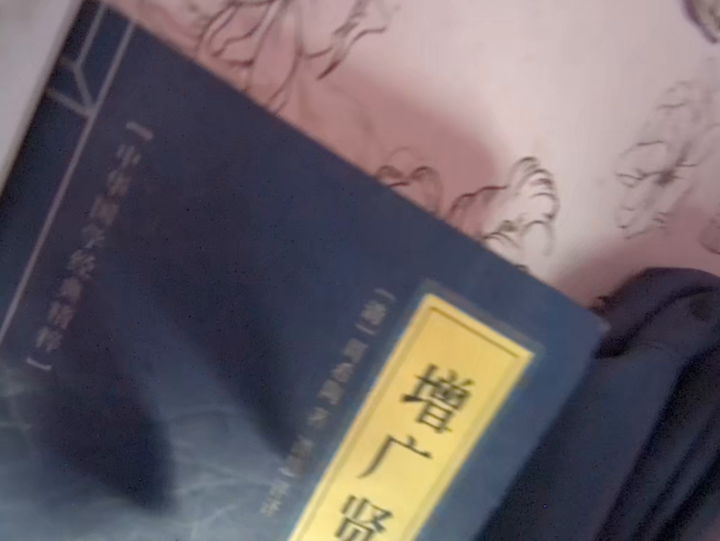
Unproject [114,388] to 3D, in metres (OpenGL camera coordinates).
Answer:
(-0.050, -0.022, -0.084)

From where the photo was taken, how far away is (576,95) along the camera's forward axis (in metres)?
0.174

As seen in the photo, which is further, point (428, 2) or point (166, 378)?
point (428, 2)

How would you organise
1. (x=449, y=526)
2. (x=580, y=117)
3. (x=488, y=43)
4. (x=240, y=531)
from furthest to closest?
(x=580, y=117), (x=488, y=43), (x=449, y=526), (x=240, y=531)

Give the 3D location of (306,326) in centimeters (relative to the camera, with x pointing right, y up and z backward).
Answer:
(-1.2, -1.1, -9.9)

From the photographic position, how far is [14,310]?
75 mm

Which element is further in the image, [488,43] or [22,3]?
[488,43]

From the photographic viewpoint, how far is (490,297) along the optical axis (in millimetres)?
115

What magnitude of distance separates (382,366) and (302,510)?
3.7 cm

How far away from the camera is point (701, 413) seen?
0.181 meters

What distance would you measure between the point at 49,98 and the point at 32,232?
0.023m

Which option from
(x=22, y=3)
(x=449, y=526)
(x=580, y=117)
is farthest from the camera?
(x=580, y=117)

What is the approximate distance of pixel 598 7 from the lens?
0.558 ft

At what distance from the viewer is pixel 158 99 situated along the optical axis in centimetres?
8.2

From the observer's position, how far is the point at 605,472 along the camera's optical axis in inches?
6.55

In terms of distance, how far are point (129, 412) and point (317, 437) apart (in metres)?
0.042

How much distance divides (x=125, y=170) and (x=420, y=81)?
84mm

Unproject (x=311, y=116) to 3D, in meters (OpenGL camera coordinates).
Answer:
(-0.013, 0.035, -0.116)

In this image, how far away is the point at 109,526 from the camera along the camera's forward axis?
87 mm

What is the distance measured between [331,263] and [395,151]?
48 mm

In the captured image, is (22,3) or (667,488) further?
(667,488)

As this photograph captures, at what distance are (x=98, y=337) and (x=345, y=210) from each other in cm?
5.6

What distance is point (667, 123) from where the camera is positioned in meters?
0.210
